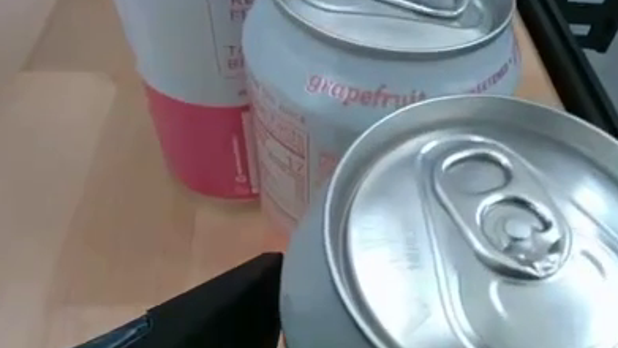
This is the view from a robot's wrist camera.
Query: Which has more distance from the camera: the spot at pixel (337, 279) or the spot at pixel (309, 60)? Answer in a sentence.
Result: Of the spot at pixel (309, 60) and the spot at pixel (337, 279), the one sitting further away is the spot at pixel (309, 60).
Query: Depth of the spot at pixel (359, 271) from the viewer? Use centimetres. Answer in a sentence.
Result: The camera sees the spot at pixel (359, 271) at a depth of 6.9 centimeters.
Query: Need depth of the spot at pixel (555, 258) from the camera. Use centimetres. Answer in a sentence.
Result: The spot at pixel (555, 258) sits 6.7 centimeters from the camera.
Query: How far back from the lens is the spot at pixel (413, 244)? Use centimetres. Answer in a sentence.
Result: Along the camera's viewing axis, the spot at pixel (413, 244) is 7.1 centimeters out.
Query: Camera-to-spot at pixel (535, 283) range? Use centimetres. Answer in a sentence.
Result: The spot at pixel (535, 283) sits 6.6 centimeters from the camera.
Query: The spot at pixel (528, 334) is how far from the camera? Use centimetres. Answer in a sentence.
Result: The z-distance from the camera to the spot at pixel (528, 334) is 6.2 centimeters.
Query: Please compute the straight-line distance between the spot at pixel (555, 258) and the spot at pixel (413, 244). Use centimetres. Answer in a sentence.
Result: The spot at pixel (555, 258) and the spot at pixel (413, 244) sit about 2.0 centimeters from each other.
